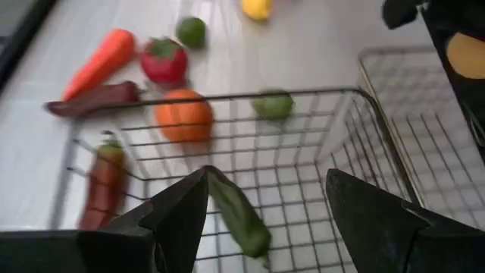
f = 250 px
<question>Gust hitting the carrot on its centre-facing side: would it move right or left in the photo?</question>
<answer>left</answer>
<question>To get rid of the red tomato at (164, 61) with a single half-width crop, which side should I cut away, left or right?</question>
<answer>left</answer>
